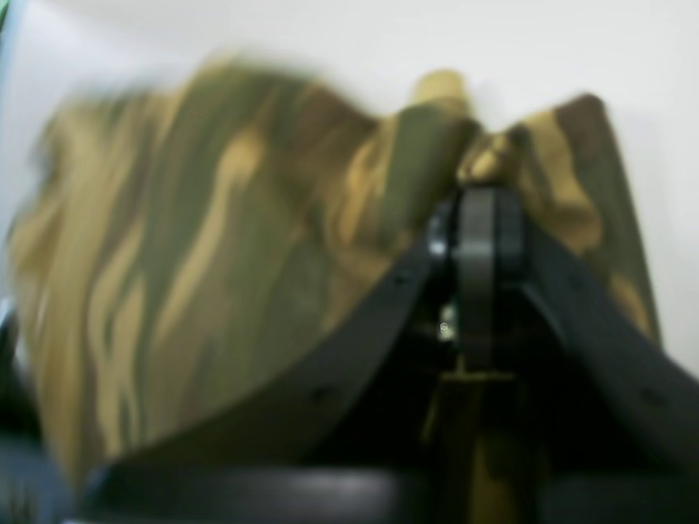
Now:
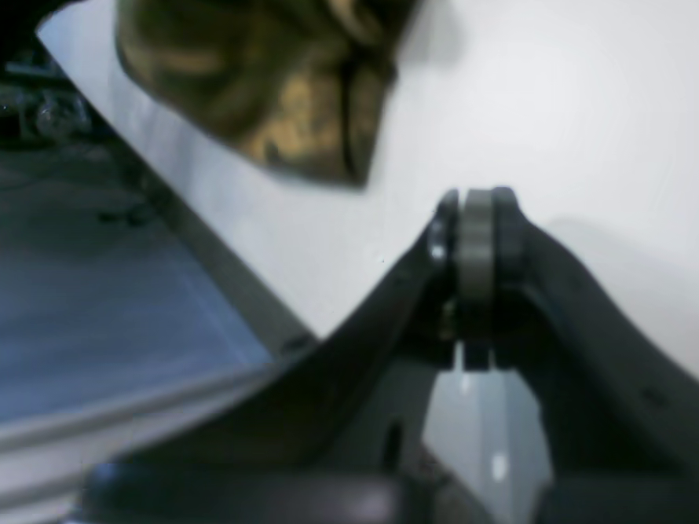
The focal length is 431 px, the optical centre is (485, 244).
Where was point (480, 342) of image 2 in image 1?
on the gripper
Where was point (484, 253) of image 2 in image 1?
moved
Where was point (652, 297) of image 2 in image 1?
out of view
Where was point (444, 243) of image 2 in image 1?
on the gripper
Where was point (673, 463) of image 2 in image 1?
on the gripper
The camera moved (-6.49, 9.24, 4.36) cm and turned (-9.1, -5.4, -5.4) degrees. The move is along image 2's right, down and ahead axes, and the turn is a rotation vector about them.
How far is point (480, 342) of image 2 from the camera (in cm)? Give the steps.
In image 1: it moves with the camera, so can't triangulate
Depth ≈ 9.6 cm
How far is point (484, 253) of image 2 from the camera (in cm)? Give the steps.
In image 1: it moved, so can't triangulate
Depth ≈ 8.8 cm
